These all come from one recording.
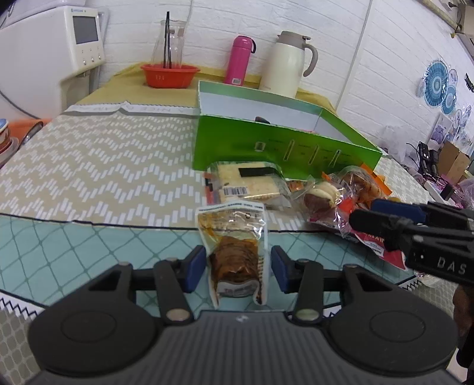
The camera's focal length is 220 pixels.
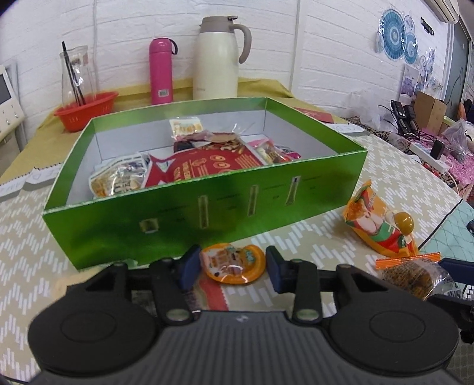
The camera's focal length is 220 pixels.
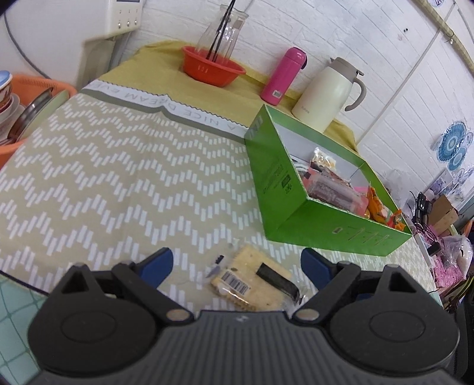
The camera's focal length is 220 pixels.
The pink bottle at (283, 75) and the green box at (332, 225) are 53.3 cm apart.
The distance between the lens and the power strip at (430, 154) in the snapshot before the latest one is 61.7 cm.
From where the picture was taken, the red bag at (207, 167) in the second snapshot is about 19.3 cm away.
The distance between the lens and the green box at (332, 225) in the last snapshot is 22.7 cm.
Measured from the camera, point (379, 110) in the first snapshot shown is 89.6 cm away.
